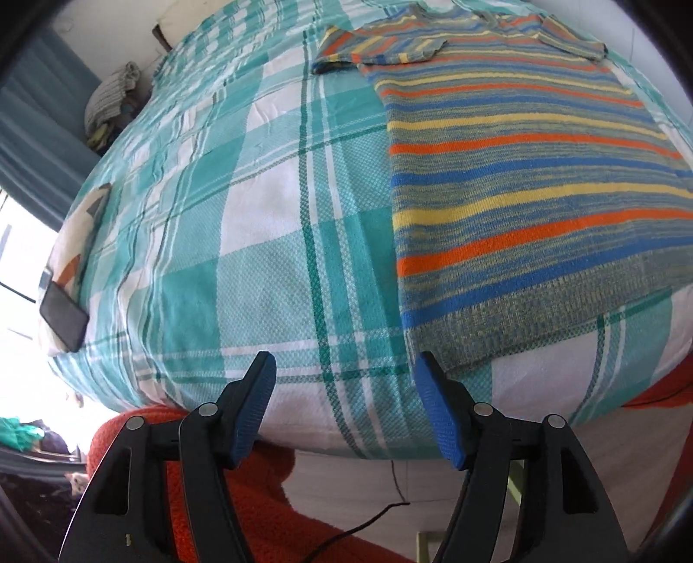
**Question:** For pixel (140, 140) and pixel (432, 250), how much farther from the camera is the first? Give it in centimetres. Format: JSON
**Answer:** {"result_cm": 33.8}

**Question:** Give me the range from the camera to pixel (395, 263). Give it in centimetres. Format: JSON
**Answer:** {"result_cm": 15.0}

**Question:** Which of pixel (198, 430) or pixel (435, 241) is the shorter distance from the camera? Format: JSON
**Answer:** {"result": "pixel (198, 430)"}

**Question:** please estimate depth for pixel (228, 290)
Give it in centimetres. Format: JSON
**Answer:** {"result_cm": 18.4}

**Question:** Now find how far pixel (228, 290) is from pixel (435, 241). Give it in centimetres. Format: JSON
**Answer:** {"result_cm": 14.6}

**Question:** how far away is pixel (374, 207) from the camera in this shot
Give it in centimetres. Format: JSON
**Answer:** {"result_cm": 16.4}

